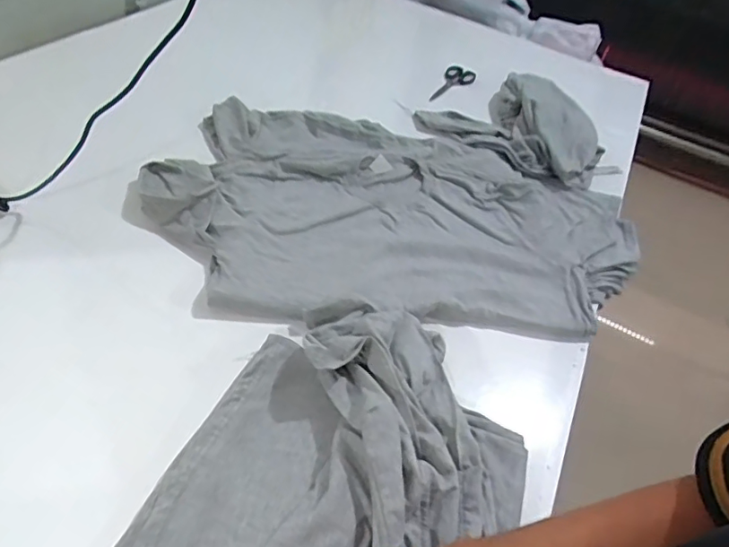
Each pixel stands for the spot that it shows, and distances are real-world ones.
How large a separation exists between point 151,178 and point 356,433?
1.832 feet

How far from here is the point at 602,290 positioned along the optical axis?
2.740 feet

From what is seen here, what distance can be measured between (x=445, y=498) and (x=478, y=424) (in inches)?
4.45

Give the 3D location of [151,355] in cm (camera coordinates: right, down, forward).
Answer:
(-26.2, 10.1, 65.0)

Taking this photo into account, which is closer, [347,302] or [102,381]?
[102,381]

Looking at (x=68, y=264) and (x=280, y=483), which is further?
(x=68, y=264)

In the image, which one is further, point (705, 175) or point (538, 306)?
point (705, 175)

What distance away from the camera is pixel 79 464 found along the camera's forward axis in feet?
1.927

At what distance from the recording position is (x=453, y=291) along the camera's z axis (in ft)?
2.540

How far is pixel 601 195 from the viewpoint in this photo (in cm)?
99.4

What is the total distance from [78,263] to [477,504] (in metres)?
0.615

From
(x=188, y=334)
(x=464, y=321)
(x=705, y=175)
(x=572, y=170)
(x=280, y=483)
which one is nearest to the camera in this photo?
(x=280, y=483)

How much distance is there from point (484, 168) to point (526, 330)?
0.356 m

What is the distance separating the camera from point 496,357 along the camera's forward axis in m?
0.769

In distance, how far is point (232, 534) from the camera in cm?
52.8

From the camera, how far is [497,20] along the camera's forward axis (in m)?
1.725

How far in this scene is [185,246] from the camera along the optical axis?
0.789 m

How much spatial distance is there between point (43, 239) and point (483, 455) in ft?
2.221

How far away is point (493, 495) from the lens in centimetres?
57.4

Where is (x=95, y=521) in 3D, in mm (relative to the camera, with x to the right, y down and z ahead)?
(-288, 266, 566)

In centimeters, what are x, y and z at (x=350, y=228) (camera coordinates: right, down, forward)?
(-2.3, -7.3, 85.4)

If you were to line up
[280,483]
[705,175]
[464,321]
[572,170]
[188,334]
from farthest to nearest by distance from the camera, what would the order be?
[705,175]
[572,170]
[464,321]
[188,334]
[280,483]

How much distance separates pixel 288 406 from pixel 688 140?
2115mm
